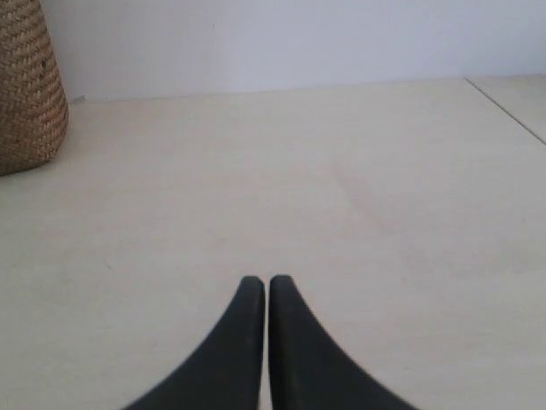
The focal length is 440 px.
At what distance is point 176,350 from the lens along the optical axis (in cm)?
31.0

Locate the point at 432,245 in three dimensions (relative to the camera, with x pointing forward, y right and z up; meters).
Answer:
(0.383, 0.138, -0.035)

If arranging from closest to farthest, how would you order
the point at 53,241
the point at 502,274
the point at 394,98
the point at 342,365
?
the point at 342,365
the point at 502,274
the point at 53,241
the point at 394,98

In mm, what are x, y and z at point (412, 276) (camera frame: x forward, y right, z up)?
(355, 112, -57)

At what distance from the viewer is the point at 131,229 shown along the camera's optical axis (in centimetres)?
41.4

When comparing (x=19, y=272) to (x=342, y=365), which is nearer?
(x=342, y=365)

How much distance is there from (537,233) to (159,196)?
1.174ft

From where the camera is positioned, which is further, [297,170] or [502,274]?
[297,170]

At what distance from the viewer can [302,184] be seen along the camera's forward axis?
462mm

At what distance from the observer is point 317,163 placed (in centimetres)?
49.4

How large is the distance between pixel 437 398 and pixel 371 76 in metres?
0.498

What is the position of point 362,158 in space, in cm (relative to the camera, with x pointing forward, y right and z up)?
(49.9, 10.3, 5.3)

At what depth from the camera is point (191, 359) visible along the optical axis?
77mm

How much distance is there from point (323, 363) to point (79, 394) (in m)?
0.266

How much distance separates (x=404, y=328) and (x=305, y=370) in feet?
0.873

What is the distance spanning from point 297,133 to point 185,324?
303mm

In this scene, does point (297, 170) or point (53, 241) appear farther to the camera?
point (297, 170)

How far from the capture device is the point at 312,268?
0.366 metres

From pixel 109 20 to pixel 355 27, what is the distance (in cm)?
33.5

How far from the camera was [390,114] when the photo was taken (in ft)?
1.923

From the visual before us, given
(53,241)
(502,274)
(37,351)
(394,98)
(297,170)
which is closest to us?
(37,351)

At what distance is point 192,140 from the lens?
21.56 inches

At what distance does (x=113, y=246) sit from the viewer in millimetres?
396
